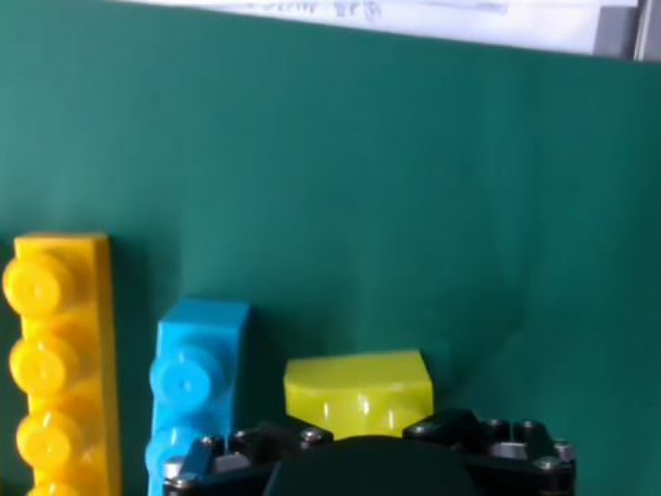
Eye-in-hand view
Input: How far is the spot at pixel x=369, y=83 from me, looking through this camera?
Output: 27.0 cm
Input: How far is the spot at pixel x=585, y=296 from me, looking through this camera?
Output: 28.8 cm
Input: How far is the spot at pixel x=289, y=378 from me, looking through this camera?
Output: 27.1 cm
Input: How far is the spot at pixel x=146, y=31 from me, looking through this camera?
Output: 26.6 cm
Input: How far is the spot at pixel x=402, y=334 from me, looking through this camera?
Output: 29.1 cm
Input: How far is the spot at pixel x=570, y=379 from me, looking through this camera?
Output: 29.5 cm
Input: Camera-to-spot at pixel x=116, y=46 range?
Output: 26.7 cm
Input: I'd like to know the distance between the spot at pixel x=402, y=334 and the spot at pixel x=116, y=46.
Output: 17.6 cm
